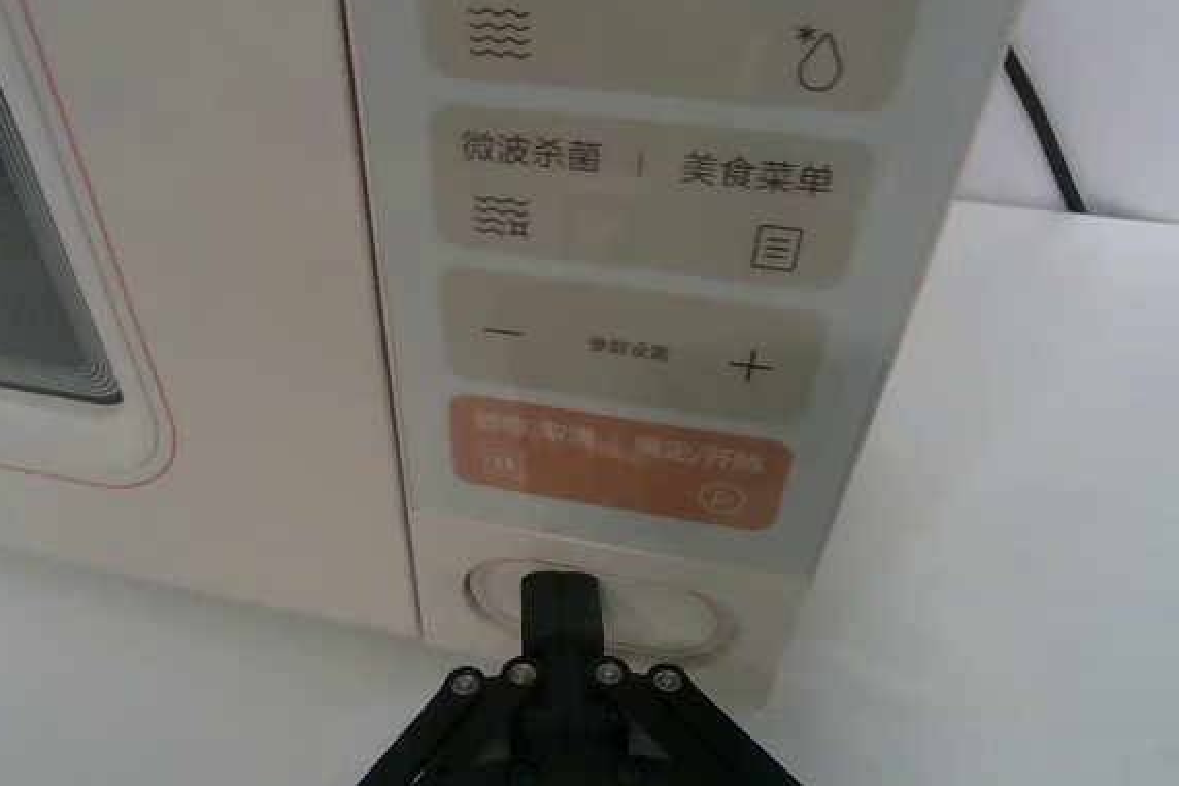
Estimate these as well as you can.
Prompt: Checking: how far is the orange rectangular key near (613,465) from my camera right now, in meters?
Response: 0.142 m

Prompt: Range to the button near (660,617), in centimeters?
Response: 16.8 cm

